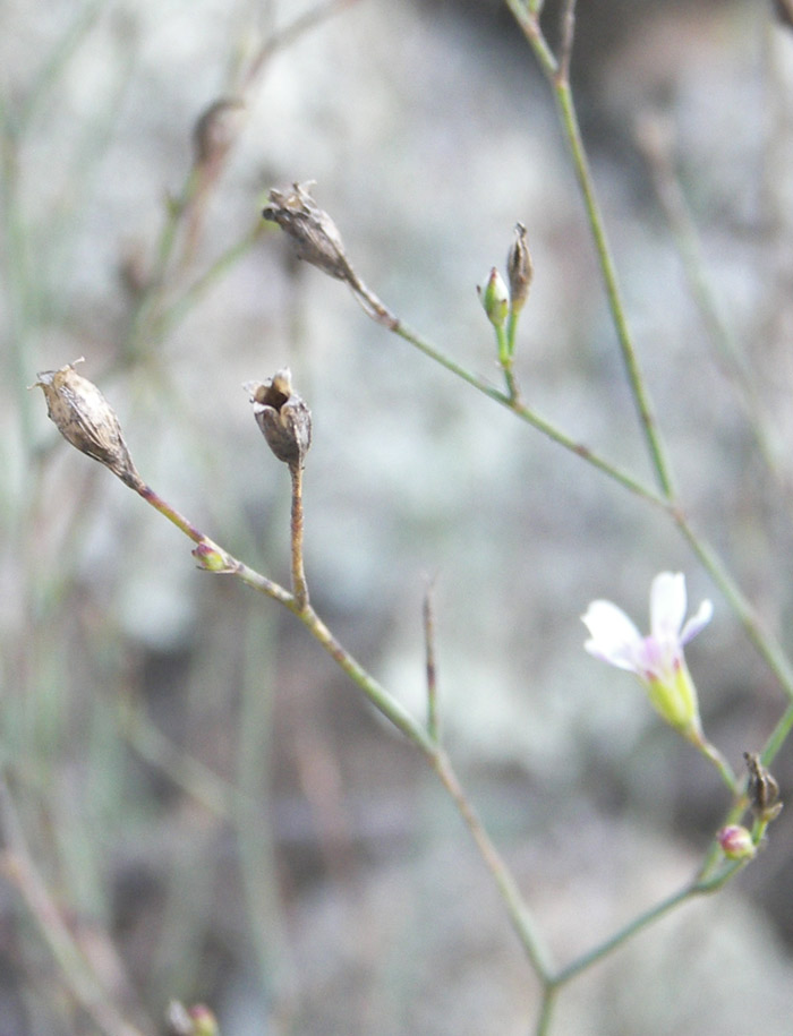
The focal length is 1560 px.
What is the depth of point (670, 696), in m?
0.06
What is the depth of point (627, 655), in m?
0.06
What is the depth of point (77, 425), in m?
0.05
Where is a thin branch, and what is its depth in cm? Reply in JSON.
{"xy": [431, 661], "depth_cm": 5.4}
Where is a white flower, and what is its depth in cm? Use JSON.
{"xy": [655, 649], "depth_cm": 5.5}
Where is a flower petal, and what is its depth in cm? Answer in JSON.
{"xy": [612, 635], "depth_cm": 5.6}
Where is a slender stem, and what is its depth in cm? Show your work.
Pixel: (612, 288)
Opposite edges: (557, 77), (670, 498)
Apparent span = sqrt((670 - 557)**2 + (498 - 77)**2) = 436 px
Actual span ~ 1.5 cm
Depth = focal length * actual span / apparent span = 1560 * 1.5 / 436 = 5.4 cm
